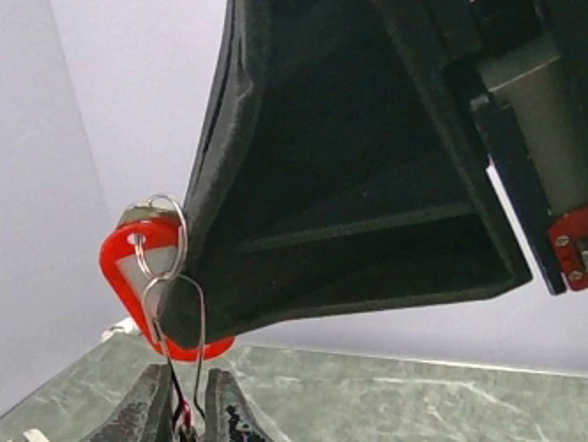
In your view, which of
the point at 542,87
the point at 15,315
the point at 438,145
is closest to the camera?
the point at 542,87

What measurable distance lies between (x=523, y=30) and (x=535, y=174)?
20 mm

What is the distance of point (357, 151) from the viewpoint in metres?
0.124

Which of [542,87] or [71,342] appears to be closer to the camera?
[542,87]

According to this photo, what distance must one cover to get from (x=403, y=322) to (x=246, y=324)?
673 mm

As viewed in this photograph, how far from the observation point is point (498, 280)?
0.132 metres

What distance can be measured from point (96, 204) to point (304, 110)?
2.825ft

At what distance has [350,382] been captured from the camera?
732 mm

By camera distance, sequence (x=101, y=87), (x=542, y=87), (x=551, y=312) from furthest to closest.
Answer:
(x=101, y=87) > (x=551, y=312) > (x=542, y=87)

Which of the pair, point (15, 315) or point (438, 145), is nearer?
point (438, 145)

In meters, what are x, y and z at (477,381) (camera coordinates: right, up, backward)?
(0.183, -0.161, -0.699)

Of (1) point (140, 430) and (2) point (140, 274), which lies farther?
(2) point (140, 274)

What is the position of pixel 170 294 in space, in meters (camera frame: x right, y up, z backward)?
(-0.027, -0.016, -0.147)

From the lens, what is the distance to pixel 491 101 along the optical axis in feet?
0.316

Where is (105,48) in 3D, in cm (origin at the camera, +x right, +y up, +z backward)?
(-23.0, 20.7, -84.7)

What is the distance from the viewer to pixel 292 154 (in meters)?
0.124

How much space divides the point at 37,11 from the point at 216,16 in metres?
0.238

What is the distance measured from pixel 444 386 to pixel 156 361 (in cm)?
35.3

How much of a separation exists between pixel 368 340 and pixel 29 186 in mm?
454

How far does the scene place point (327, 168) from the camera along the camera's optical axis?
12.7 cm

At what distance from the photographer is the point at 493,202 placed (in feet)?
0.385

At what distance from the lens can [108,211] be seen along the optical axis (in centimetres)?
95.2

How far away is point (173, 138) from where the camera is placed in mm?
852
